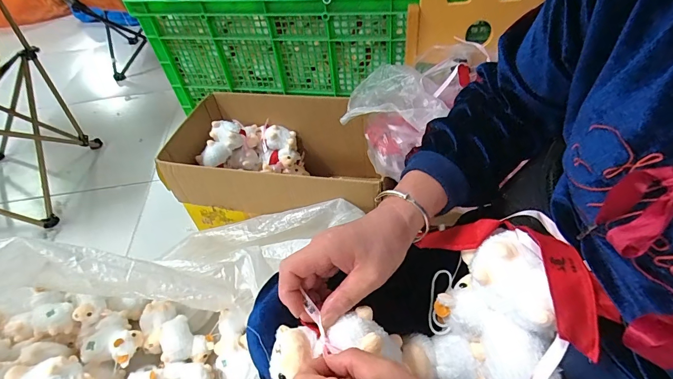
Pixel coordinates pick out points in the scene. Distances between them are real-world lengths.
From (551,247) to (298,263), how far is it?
0.21m

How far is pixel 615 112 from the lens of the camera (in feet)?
0.79

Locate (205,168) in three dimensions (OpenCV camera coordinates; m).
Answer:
(-0.285, -0.045, 0.778)

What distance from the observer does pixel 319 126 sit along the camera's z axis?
97.0cm

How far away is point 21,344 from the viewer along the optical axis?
29.62 inches

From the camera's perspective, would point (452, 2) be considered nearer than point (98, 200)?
Yes

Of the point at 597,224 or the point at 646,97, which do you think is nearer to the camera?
the point at 646,97

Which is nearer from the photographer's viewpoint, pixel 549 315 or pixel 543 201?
pixel 549 315

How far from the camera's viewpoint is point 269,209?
832 millimetres

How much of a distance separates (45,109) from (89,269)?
1.10 meters

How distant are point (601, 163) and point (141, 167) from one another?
1.39m

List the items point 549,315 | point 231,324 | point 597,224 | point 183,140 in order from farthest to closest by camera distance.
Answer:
point 183,140 → point 231,324 → point 549,315 → point 597,224

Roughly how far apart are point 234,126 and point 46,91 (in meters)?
0.87

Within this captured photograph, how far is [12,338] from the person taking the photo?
29.62 inches

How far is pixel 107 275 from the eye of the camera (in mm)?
630

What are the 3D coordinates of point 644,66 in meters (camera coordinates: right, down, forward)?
(0.192, -0.077, 0.223)

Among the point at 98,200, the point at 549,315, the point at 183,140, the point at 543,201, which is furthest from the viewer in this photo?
the point at 98,200

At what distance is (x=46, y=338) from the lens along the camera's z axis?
2.545 ft

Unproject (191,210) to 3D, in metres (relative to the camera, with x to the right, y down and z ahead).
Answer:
(-0.367, 0.054, 0.904)

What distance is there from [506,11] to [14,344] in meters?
1.19

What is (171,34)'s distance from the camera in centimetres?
88.7

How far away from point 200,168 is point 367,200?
1.218ft

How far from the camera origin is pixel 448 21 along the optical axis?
68.4 centimetres
